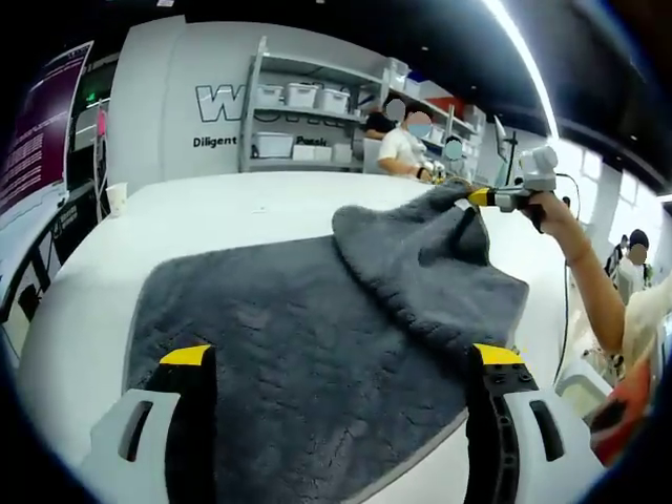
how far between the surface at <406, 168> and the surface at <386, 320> 56.5 inches
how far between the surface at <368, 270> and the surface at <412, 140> 61.6 inches
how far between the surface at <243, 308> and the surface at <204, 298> 1.9 inches
